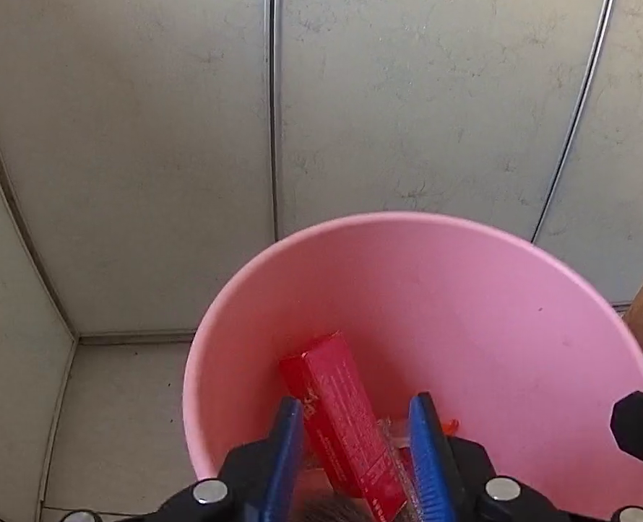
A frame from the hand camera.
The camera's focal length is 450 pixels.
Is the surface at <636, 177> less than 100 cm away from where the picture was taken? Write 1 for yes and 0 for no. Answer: 1
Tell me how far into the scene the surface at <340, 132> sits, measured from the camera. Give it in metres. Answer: About 0.509 m from the camera.
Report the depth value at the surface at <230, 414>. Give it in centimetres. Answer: Approximately 19.2 cm.
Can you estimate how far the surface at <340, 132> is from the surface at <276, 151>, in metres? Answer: Around 0.079 m, point to point.
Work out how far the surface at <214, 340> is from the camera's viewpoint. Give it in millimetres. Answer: That's 189 mm.
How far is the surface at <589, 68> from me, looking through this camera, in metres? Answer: 0.452 m, roughly.
